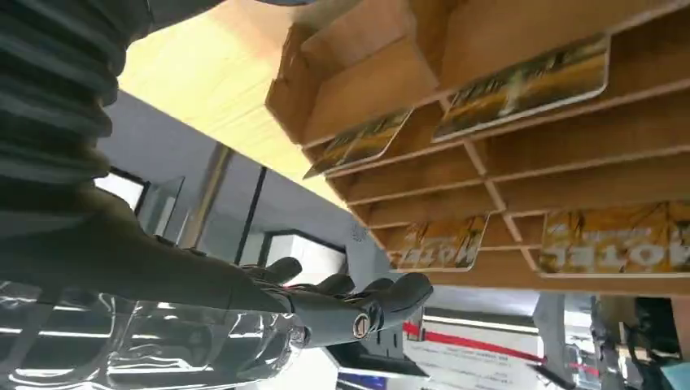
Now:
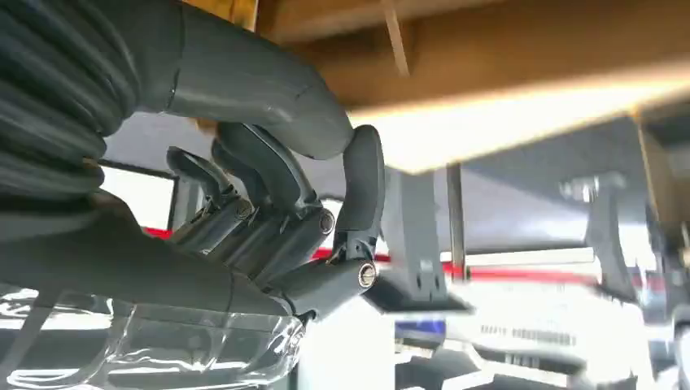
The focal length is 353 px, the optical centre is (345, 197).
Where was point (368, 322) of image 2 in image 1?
[311, 367]
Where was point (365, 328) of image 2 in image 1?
[308, 373]
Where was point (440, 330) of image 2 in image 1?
[382, 386]
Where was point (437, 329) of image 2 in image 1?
[379, 385]
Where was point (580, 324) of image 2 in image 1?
out of view
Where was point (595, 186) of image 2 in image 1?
hidden
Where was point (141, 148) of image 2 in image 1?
[121, 148]
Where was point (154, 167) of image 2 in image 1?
[127, 169]
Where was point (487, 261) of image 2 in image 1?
[438, 322]
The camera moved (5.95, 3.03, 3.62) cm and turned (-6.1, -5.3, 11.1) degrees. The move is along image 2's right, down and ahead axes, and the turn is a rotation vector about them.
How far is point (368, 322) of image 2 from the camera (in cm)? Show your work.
In image 1: (311, 367)
Lens distortion: small
With the camera's turn undone = (311, 367) rotated by (6.1, 5.3, -11.1) degrees = (373, 323)
Parallax in x = 373 − 368 = 5 px, too small to triangulate
Depth ≈ 364.5 cm
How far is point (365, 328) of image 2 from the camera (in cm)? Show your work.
In image 1: (308, 373)
Lens distortion: small
With the camera's turn undone = (308, 373) rotated by (6.1, 5.3, -11.1) degrees = (371, 329)
Parallax in x = 371 − 365 = 6 px, too small to triangulate
Depth ≈ 360.9 cm
